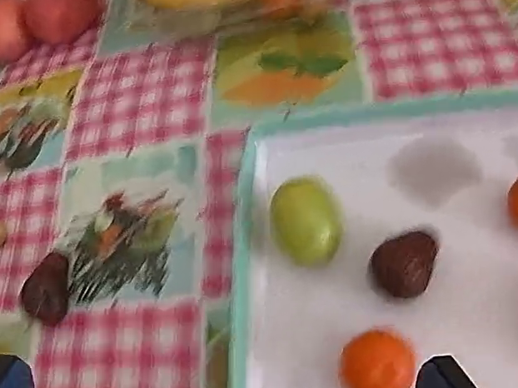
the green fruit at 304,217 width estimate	38mm
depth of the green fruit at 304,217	273mm
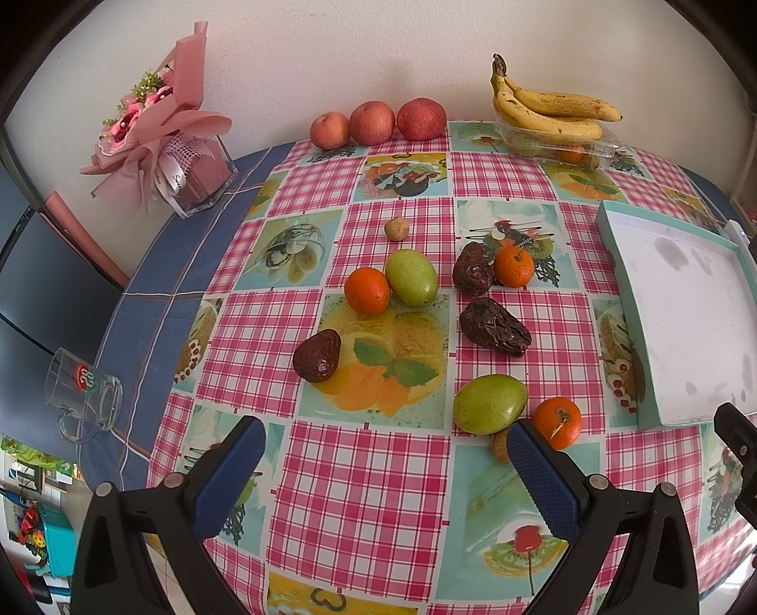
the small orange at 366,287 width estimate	37mm
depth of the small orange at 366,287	224mm
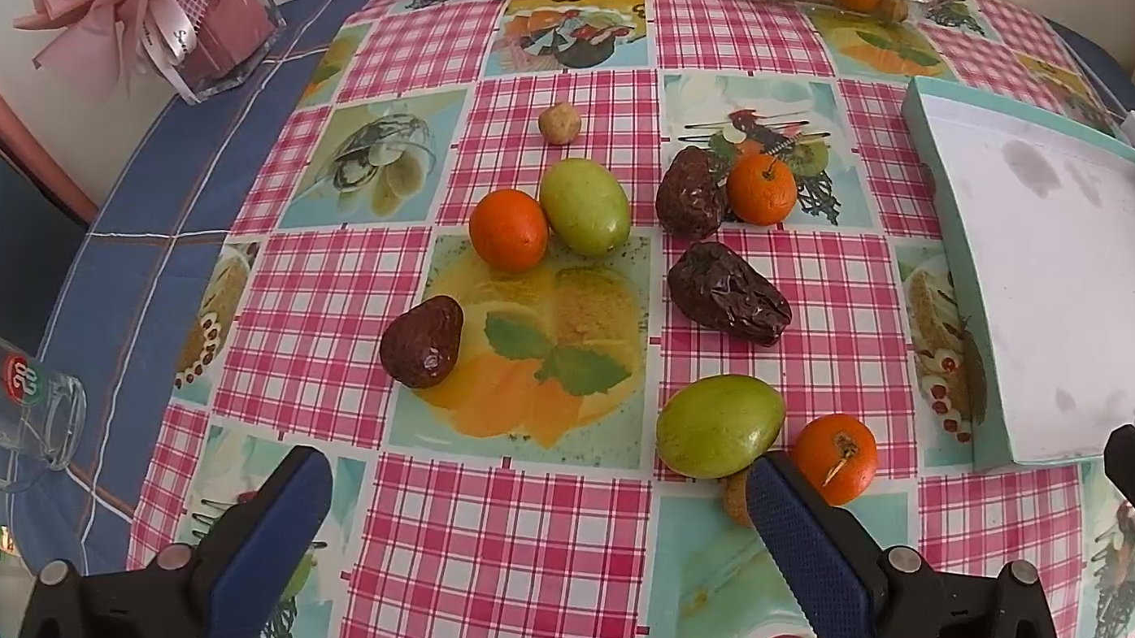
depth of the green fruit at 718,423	164mm
